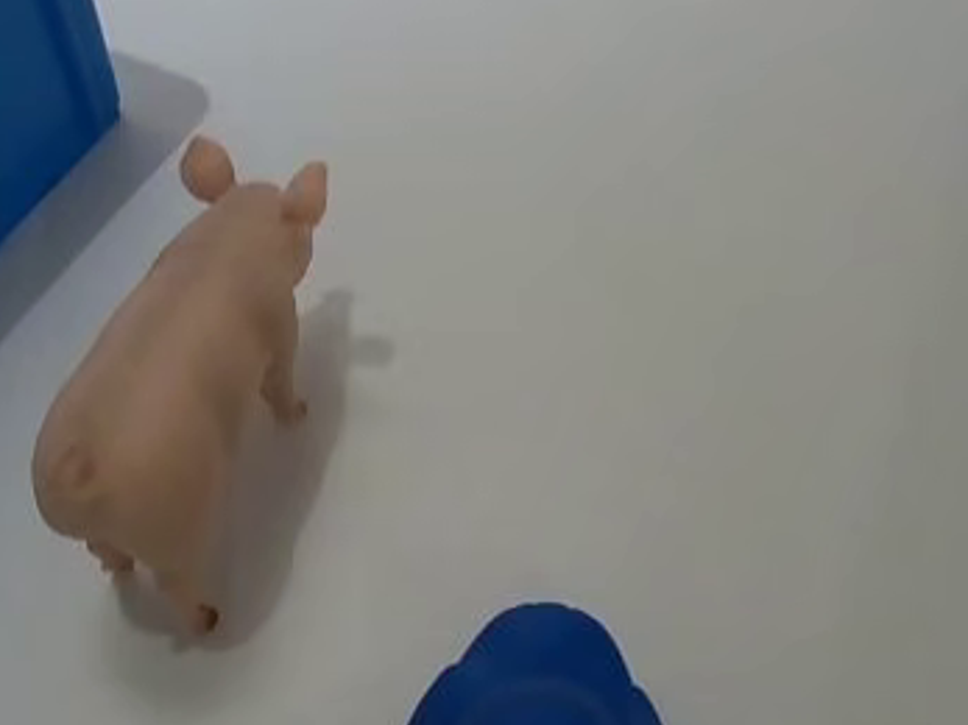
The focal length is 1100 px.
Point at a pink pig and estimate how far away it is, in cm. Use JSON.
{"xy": [135, 450], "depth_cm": 17.0}
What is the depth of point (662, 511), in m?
0.223
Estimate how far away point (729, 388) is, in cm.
24.2
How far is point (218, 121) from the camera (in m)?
0.293
